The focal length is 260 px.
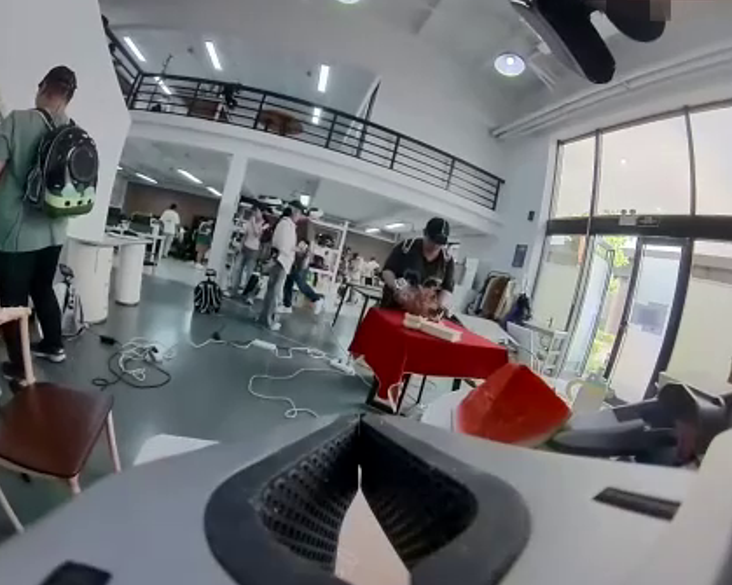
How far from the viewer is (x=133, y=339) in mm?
1731

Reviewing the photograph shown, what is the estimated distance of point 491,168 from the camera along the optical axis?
537.3cm

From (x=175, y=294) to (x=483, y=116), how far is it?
7029mm

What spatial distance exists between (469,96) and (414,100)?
4.404 ft

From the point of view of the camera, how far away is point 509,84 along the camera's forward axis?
4.637 m

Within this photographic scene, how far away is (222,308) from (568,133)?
6.751m

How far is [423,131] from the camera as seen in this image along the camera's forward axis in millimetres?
4948

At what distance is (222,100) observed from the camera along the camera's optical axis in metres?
3.897

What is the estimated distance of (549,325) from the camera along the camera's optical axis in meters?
4.059

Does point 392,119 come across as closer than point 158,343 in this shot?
No

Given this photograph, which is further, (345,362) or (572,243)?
(572,243)

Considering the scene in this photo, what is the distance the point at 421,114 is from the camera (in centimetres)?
487.7

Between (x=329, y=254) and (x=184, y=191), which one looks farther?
(x=184, y=191)

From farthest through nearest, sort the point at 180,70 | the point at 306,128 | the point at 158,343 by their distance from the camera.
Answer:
the point at 180,70 → the point at 306,128 → the point at 158,343

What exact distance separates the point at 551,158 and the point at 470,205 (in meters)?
1.919

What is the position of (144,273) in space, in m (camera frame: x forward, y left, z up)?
(3.828, 3.950, 0.320)

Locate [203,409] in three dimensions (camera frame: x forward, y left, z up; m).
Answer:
(1.329, 0.948, -0.699)

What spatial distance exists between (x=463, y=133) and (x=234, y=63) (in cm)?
624.0

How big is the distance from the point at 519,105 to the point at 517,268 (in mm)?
3804

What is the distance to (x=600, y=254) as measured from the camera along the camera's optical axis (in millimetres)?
3520

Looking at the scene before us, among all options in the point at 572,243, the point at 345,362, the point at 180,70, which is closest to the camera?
the point at 345,362

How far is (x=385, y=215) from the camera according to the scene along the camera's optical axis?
630.1 centimetres

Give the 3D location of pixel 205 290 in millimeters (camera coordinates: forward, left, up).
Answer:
(2835, 1914, 12)
